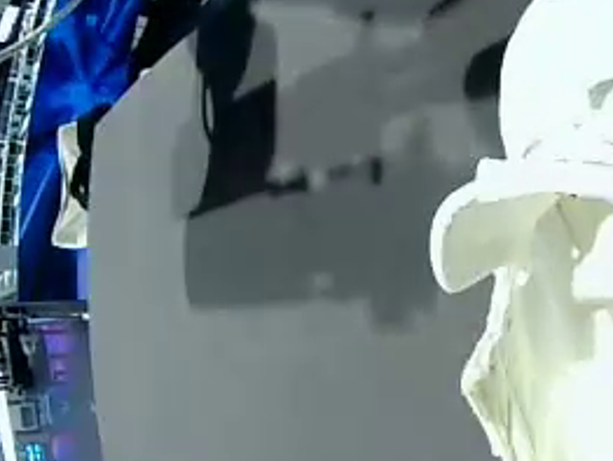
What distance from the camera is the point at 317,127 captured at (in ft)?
1.246

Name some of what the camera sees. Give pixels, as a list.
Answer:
- sneaker [609, 305]

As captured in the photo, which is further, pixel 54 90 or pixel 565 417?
pixel 54 90

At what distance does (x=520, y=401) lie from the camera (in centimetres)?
14.2

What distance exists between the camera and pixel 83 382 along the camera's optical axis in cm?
419.4

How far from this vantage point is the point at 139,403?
0.623 metres

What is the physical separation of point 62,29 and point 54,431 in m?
3.902

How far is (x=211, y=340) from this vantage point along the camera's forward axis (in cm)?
47.6

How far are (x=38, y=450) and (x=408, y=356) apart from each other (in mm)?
5368

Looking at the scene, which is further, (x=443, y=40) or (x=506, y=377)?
(x=443, y=40)

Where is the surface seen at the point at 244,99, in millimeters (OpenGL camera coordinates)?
(-63, 125, -464)

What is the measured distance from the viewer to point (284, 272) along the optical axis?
0.394m

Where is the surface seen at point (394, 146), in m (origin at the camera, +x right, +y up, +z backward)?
(0.056, 0.056, -0.321)

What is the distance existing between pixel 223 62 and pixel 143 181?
210 mm

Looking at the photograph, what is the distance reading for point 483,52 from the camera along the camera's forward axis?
0.903ft

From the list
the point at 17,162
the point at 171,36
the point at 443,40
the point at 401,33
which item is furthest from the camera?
the point at 171,36

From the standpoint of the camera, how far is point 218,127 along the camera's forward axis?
19.43 inches

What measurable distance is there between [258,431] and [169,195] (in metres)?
0.290
